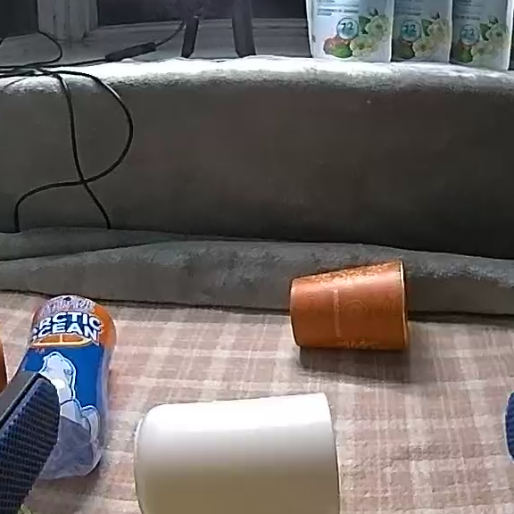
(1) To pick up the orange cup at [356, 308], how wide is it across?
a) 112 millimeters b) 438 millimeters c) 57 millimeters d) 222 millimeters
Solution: c
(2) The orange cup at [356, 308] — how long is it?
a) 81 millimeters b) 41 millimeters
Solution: a
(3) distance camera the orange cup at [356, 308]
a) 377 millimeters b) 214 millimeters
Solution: a
